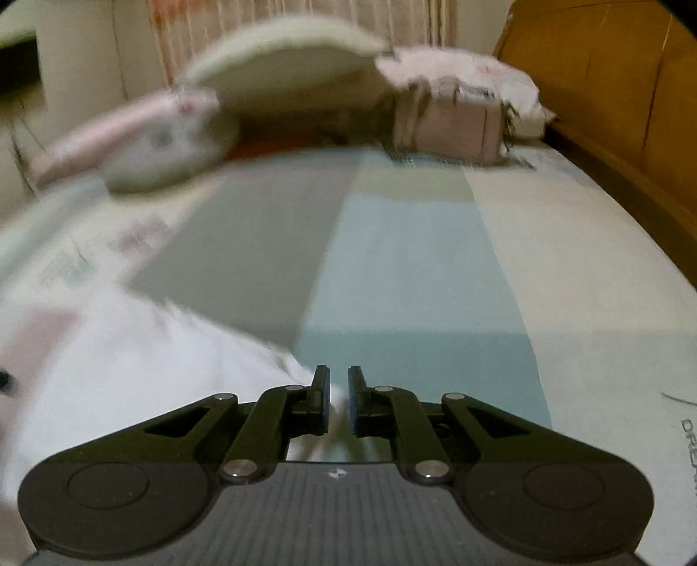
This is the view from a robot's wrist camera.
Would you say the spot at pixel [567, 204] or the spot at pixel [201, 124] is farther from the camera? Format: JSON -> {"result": "spot at pixel [201, 124]"}
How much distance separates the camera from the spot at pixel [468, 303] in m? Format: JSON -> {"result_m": 0.246}
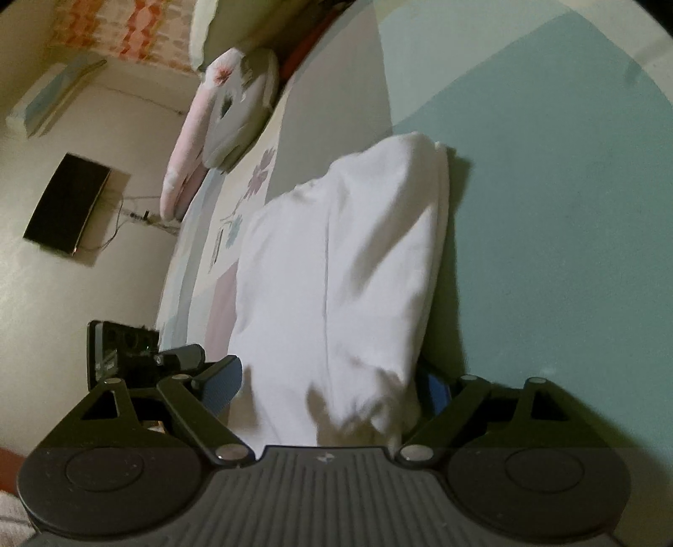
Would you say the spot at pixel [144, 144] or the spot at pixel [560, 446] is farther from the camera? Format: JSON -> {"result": "spot at pixel [144, 144]"}
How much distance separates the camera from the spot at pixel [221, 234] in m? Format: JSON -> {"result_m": 0.594}
